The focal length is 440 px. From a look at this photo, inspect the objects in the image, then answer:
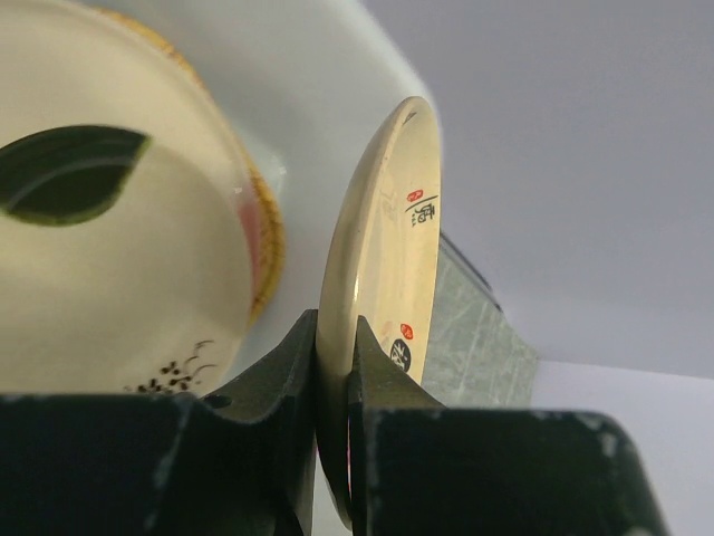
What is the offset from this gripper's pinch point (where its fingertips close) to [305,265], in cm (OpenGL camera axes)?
(-3.0, 2.2, -16.6)

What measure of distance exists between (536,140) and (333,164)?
16.9cm

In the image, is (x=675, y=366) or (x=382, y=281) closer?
(x=382, y=281)

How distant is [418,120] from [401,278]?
0.08m

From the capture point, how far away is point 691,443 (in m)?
0.77

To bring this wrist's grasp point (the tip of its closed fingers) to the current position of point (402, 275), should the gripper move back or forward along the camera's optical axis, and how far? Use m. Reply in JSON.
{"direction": "forward", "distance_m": 0.071}

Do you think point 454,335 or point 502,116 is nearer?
point 502,116

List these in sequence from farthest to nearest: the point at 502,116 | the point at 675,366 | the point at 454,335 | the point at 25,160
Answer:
the point at 675,366
the point at 454,335
the point at 502,116
the point at 25,160

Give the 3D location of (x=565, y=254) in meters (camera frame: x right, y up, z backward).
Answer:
(0.255, 0.020, -0.529)

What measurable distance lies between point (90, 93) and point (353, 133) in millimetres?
164

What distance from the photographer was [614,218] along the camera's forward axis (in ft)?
1.40

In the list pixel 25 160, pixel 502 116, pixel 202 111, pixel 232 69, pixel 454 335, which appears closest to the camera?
pixel 25 160

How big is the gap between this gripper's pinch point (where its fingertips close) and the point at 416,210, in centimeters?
8.5

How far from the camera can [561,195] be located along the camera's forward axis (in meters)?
0.42

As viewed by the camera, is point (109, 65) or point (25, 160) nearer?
point (25, 160)

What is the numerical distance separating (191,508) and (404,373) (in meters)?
0.06

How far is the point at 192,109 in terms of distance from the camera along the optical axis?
0.25 meters

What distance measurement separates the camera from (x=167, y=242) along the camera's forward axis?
9.18 inches

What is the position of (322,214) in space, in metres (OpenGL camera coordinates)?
(-0.024, 0.041, -0.321)

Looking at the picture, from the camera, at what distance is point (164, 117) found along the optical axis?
23.2 cm

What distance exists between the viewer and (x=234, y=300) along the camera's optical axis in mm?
263

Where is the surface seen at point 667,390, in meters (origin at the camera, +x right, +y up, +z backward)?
(0.594, -0.227, -0.821)

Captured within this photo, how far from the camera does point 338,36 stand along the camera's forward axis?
0.24 metres

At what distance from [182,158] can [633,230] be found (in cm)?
42.4

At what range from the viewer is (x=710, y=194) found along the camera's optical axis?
0.35 m

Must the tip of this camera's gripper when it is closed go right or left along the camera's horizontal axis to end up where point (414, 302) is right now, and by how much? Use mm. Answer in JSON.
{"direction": "right", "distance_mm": 37}

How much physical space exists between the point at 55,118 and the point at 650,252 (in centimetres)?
53.2
